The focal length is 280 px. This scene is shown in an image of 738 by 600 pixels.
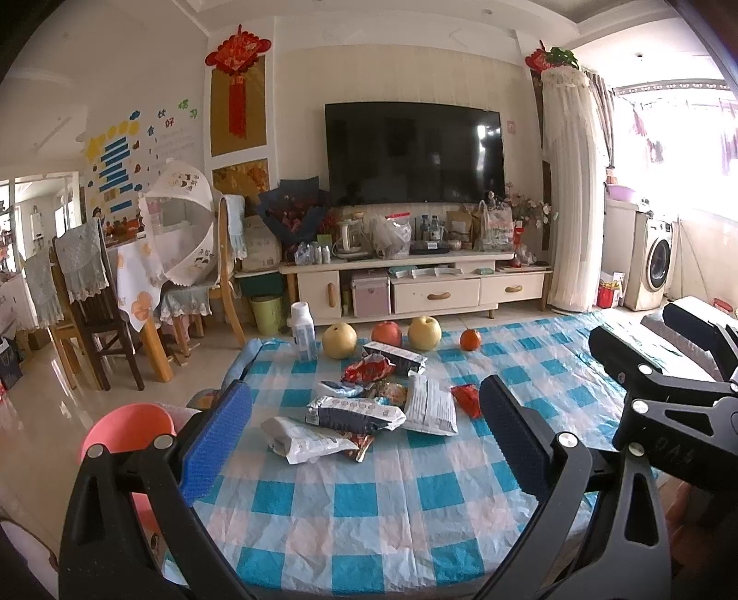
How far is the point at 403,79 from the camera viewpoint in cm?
147.8

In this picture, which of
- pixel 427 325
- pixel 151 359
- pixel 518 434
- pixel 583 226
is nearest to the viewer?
pixel 518 434

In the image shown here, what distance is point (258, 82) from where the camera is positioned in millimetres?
1397

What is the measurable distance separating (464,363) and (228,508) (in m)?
0.531

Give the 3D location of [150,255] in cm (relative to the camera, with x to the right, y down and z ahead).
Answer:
(-102.2, -22.2, 105.6)

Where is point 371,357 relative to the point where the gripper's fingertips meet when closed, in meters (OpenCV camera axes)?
(0.013, 0.070, 0.392)

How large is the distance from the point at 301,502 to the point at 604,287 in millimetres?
2430

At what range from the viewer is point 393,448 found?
38.8 cm

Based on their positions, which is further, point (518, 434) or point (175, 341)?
point (175, 341)

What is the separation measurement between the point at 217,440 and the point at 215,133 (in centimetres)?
209.5

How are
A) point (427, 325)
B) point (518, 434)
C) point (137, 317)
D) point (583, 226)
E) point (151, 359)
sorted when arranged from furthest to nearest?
point (583, 226), point (151, 359), point (137, 317), point (427, 325), point (518, 434)

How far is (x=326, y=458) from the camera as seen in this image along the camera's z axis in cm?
37.4

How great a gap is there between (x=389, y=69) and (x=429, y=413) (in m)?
2.037

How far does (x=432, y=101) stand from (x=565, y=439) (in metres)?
2.081

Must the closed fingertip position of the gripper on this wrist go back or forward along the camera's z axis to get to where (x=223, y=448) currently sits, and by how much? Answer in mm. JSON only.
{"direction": "back", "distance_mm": 49}

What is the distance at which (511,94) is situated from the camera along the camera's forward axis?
1.502 meters

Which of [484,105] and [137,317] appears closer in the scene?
[137,317]

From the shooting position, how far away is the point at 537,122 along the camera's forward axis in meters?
1.574

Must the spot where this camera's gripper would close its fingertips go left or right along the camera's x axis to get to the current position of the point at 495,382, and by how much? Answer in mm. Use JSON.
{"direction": "right", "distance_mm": 51}

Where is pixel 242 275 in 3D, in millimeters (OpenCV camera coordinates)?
(-752, -162, 1631)

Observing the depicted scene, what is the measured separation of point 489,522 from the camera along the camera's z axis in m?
0.243

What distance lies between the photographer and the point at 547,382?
18.79 inches

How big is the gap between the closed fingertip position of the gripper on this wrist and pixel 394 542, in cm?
26.9

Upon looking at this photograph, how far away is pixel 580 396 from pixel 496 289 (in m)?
1.375

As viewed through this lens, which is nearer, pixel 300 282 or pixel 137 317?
pixel 137 317

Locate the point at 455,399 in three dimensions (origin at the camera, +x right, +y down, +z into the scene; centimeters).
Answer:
(16.4, 17.9, 47.6)

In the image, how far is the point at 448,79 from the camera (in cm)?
147.8
